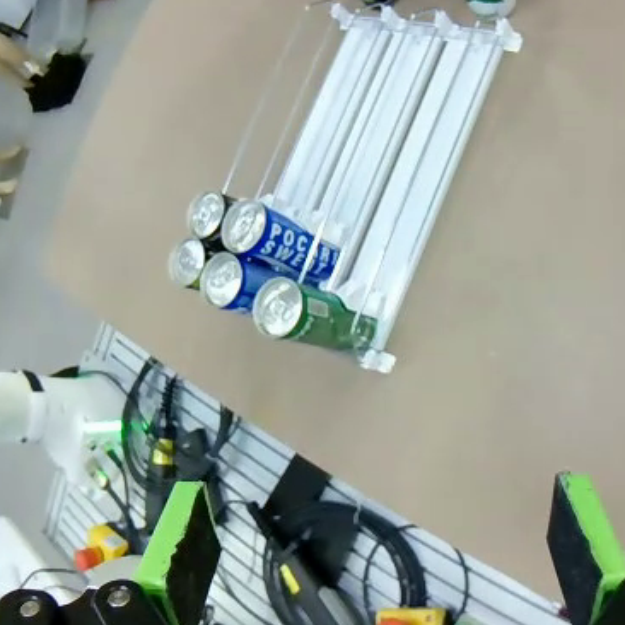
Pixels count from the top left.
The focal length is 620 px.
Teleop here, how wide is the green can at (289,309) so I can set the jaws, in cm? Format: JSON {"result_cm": 4.6}
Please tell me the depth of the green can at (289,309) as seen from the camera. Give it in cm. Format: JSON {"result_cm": 51.2}
